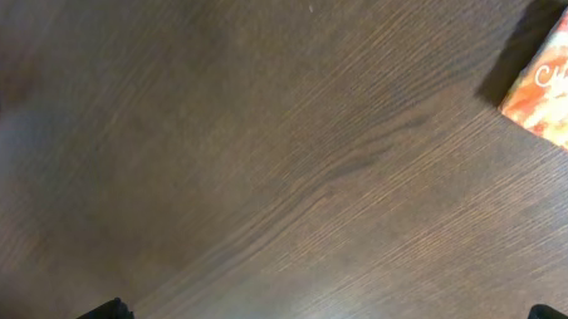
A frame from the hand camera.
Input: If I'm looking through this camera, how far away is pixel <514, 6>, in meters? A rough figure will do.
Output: 0.25 m
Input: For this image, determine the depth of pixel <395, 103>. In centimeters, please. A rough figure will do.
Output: 29 cm
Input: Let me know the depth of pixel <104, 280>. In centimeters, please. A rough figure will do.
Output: 47 cm
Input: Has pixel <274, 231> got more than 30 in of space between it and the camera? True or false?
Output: false
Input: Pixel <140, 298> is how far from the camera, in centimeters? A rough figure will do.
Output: 45 cm
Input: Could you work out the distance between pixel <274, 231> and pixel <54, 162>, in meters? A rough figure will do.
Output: 0.24 m
